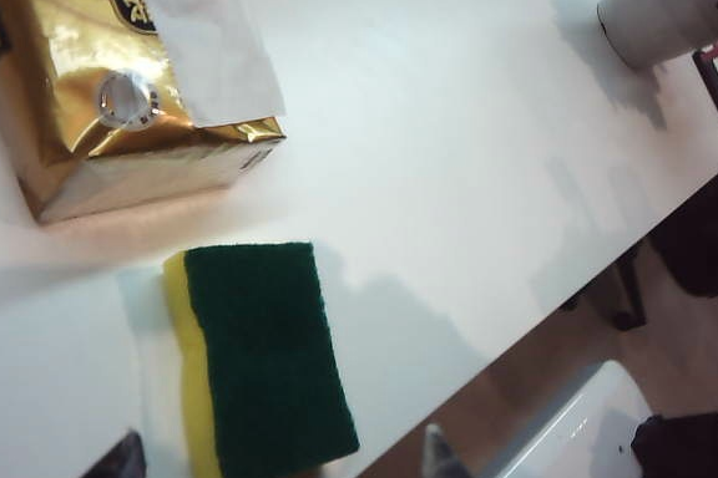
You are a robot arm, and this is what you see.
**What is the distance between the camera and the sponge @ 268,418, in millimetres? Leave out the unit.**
237

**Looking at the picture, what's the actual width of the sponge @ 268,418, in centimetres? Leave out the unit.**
6.9

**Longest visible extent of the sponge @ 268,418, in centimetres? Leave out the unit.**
9.9

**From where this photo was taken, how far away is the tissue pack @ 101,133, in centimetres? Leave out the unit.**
20.1

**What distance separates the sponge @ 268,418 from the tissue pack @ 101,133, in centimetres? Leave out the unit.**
13.1

